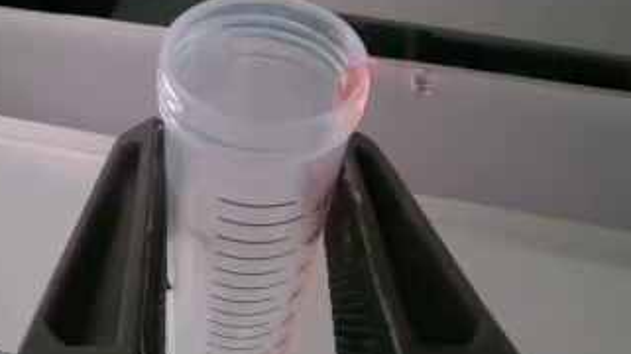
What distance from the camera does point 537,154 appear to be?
40.89 inches

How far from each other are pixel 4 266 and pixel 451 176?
2.446 ft

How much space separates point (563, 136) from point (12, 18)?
90.8 cm

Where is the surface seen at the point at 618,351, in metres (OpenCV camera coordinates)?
(0.348, 0.205, 0.841)

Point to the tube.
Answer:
(248, 211)

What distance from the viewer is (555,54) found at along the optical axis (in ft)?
4.751

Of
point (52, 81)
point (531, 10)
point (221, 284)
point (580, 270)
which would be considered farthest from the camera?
point (531, 10)

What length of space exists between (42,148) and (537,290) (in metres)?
0.661

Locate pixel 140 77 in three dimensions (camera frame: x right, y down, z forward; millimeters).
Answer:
(-300, -171, 1057)

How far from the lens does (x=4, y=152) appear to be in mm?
849

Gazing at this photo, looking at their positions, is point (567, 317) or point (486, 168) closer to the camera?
point (567, 317)

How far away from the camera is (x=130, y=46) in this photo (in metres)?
1.034

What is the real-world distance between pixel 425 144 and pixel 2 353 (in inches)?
34.17

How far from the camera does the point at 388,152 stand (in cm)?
106.2

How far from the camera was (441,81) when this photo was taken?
1.011 metres

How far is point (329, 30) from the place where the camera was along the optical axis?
4.38 inches

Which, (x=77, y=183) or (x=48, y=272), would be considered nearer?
(x=77, y=183)

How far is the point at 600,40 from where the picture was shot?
4.709ft
